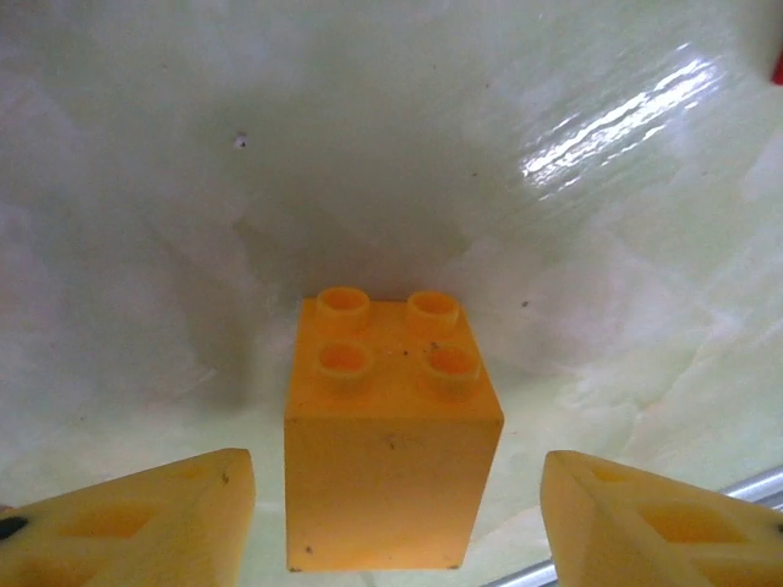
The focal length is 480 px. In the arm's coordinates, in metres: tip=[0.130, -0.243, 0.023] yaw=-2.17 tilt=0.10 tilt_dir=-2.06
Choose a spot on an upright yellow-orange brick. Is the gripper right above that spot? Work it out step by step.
Upright yellow-orange brick: pixel (392, 440)
Going straight down, the gripper lands at: (397, 443)
Error right in the picture ≈ -0.003 m
Error up in the picture ≈ 0.020 m
Picture right, in the arm's axes = (cos(yaw), sin(yaw)) = (cos(-2.17), sin(-2.17)) = (-0.564, -0.826)
Picture up, in the arm's axes = (-sin(yaw), cos(yaw)) = (0.826, -0.564)
Move = error right × picture right + error up × picture up = -0.003 × (-0.564, -0.826) + 0.020 × (0.826, -0.564) = (0.018, -0.009) m
Target = tip + move = (0.130, -0.243) + (0.018, -0.009) = (0.148, -0.252) m
Length of the move = √(0.018² + (-0.009)²) = 0.02012 m
Lined up (within 0.02 m)? 0.02012 ≥ 0.02, so no
